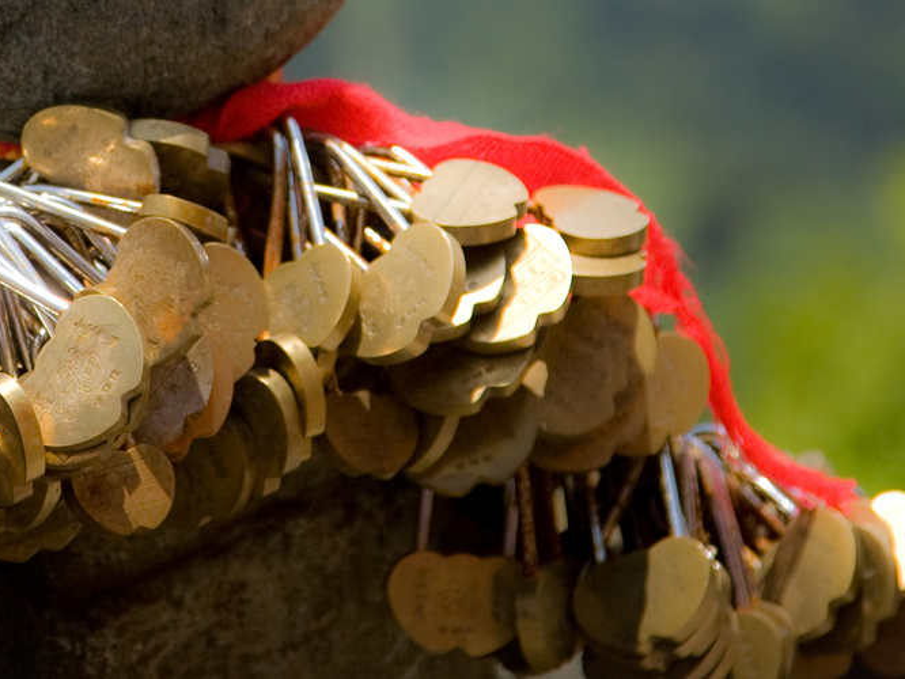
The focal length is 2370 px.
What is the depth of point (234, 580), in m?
0.77
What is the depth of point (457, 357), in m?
0.72
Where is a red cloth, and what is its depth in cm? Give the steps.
Position in the image: (534, 170)
Opposite edges: (257, 84), (854, 485)
Size in pixels = √((854 - 257)² + (485 - 84)²) = 719 px
Real size ≈ 24.0 cm
Depth = focal length × real size / size in pixels = 2370 × 24.0 / 719 = 79.1 cm
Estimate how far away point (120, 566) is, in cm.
74.2
